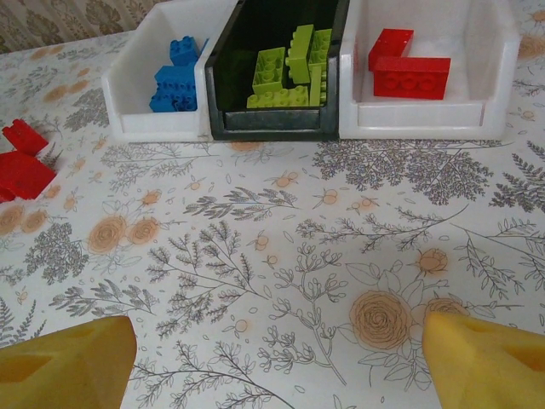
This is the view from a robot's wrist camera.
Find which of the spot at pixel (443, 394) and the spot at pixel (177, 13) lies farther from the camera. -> The spot at pixel (177, 13)
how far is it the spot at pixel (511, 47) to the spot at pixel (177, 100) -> 303 mm
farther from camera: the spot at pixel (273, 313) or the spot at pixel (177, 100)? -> The spot at pixel (177, 100)
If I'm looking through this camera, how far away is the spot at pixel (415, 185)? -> 270 mm
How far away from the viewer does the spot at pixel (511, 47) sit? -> 224 mm
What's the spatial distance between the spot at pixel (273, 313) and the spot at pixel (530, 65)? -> 326 mm
